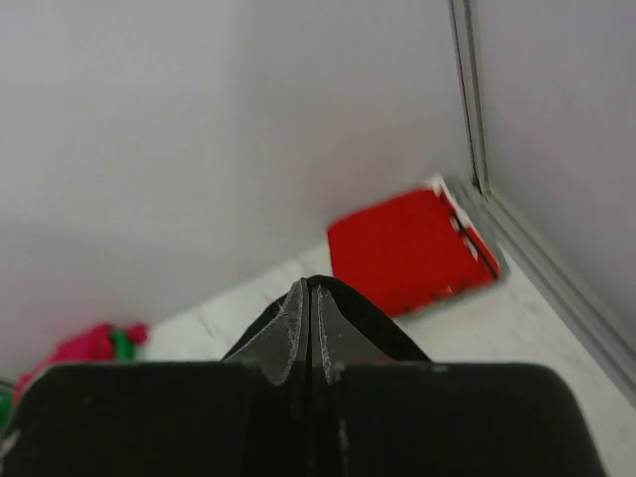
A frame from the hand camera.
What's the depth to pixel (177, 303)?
87.2 cm.
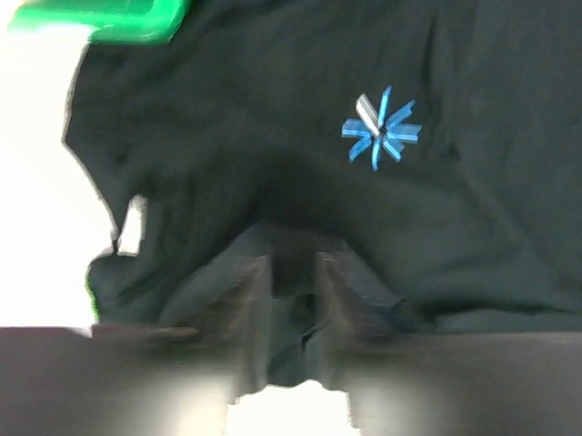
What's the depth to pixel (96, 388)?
3.4 cm.
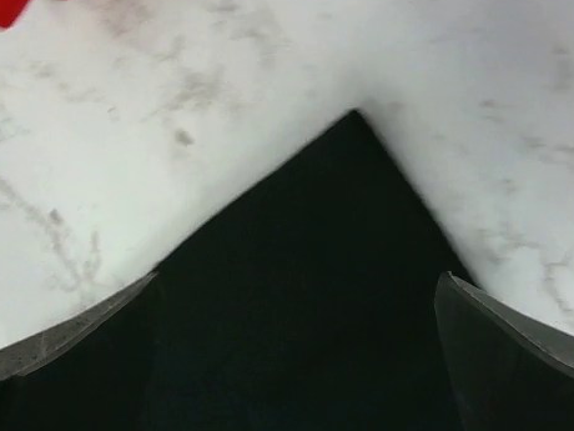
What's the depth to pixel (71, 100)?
31.6 cm.
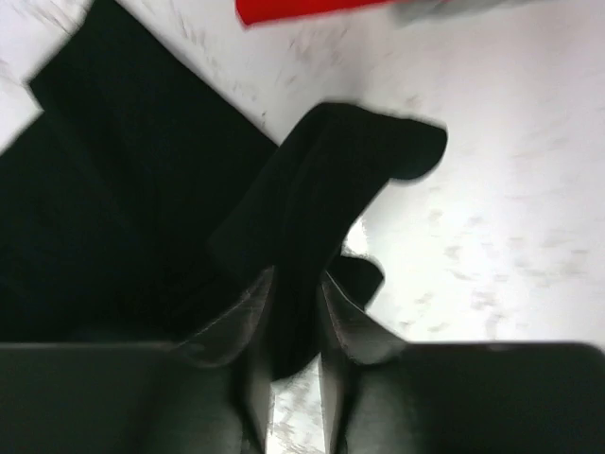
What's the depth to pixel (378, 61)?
23.3 cm.
